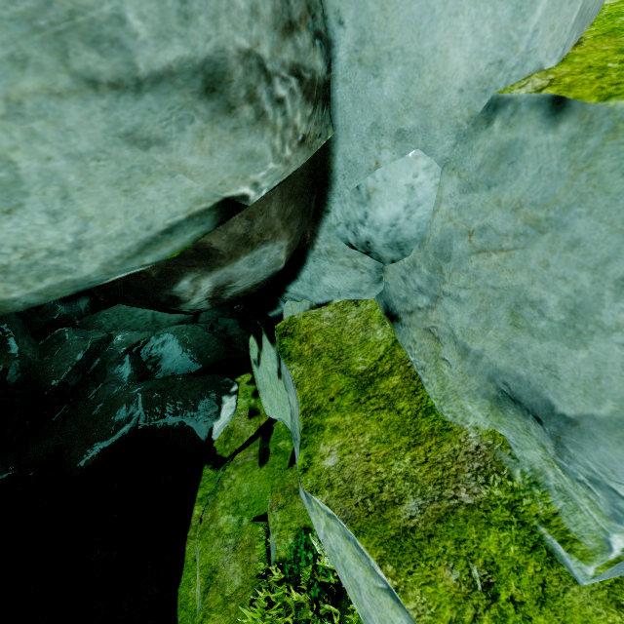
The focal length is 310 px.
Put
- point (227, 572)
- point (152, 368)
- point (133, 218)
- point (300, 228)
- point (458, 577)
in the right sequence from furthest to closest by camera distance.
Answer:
point (152, 368) → point (227, 572) → point (300, 228) → point (458, 577) → point (133, 218)

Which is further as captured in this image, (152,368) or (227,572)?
(152,368)

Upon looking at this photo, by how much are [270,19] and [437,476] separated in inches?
54.7

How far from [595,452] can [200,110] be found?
123 cm

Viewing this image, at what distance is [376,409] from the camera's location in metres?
1.38

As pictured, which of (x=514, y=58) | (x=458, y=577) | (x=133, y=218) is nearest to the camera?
(x=133, y=218)

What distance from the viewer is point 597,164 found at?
65 centimetres

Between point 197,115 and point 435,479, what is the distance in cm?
130

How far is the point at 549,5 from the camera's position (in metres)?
0.66

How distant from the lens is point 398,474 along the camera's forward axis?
1.17 metres

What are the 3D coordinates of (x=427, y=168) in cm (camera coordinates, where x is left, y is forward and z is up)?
(-37, 99, 46)

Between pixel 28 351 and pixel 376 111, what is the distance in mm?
14723

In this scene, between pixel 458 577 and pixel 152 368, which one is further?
pixel 152 368

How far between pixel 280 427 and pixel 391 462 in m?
6.43

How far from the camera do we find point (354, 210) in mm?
1222

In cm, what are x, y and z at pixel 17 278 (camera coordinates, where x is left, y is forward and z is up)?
(64, 68, 7)

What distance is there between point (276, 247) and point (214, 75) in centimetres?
72

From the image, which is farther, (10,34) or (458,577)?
(458,577)

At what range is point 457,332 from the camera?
3.80 feet

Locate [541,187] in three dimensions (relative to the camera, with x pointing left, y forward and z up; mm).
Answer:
(-554, 752, 300)

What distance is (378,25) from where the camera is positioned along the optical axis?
77cm

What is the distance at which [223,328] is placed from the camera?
1209 centimetres

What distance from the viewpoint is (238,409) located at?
817 centimetres
